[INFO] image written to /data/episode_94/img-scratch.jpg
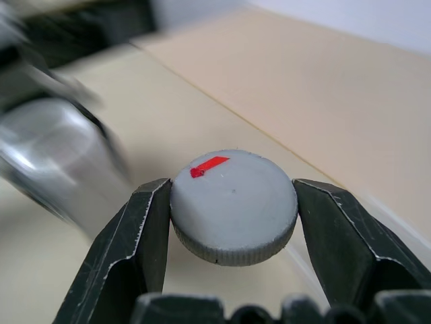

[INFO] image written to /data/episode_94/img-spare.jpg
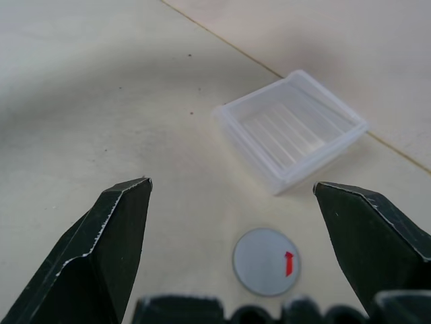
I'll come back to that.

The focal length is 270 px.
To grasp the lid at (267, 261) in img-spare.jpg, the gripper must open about 45 millimeters.
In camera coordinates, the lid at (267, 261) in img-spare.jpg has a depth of 182 millimeters.
